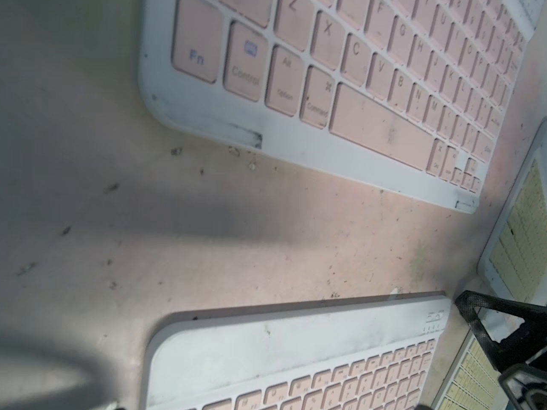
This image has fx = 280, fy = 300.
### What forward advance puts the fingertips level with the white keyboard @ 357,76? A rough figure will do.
roughly 8 cm

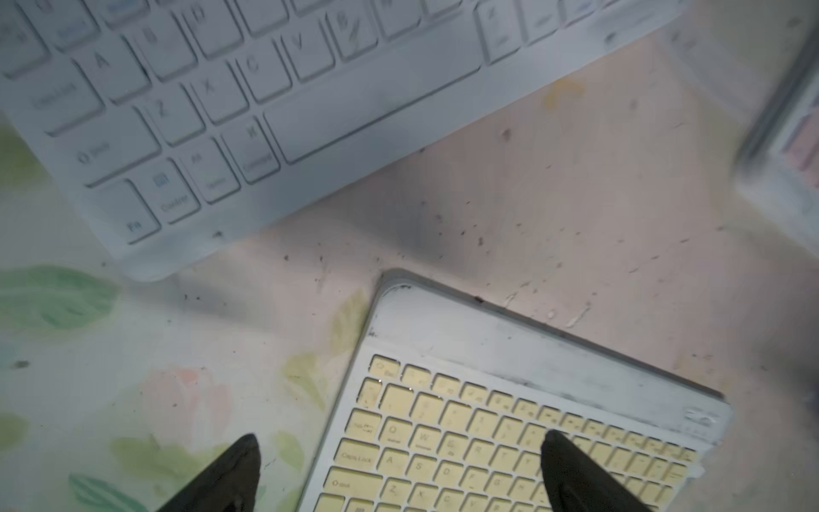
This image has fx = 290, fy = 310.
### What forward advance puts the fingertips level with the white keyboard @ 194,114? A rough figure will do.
roughly 5 cm

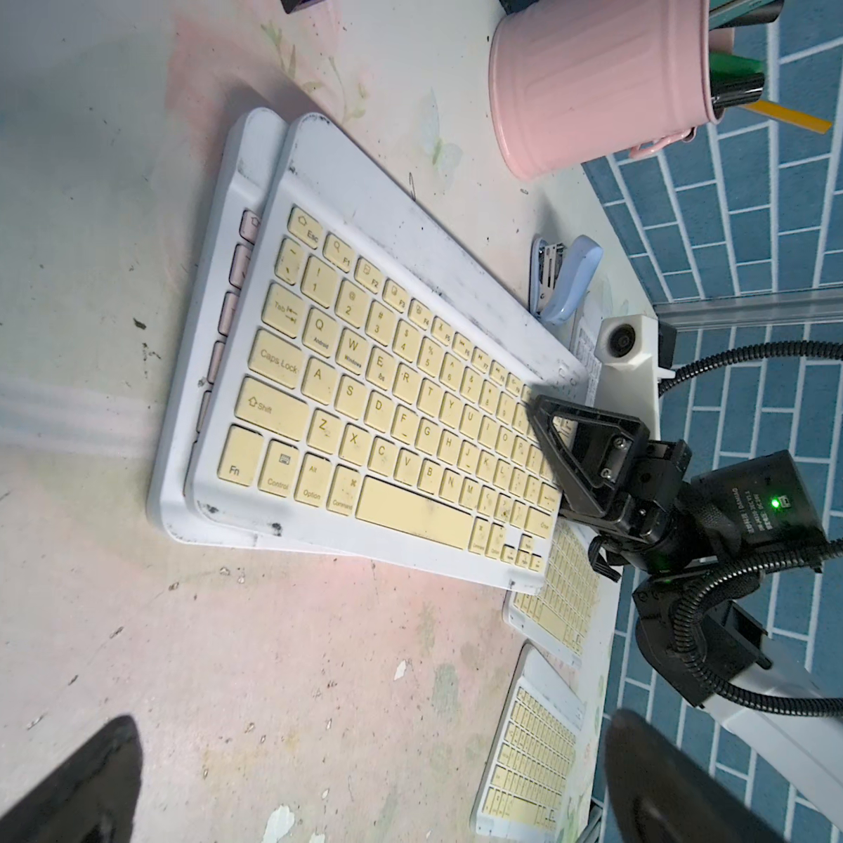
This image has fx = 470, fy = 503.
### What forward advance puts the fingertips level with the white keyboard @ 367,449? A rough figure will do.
roughly 13 cm

